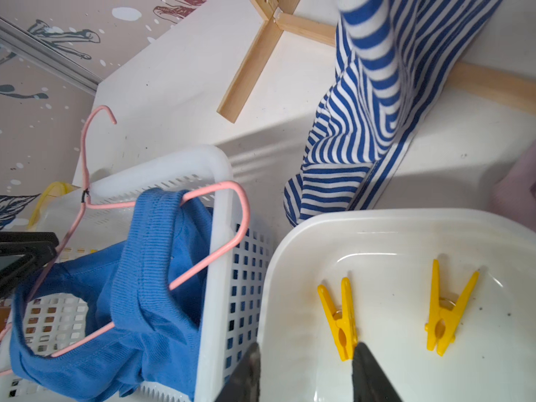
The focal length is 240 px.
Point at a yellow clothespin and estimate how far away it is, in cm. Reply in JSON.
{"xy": [340, 318], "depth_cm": 19.3}
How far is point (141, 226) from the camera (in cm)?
16.8
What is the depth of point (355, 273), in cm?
20.4
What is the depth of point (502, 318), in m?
0.154
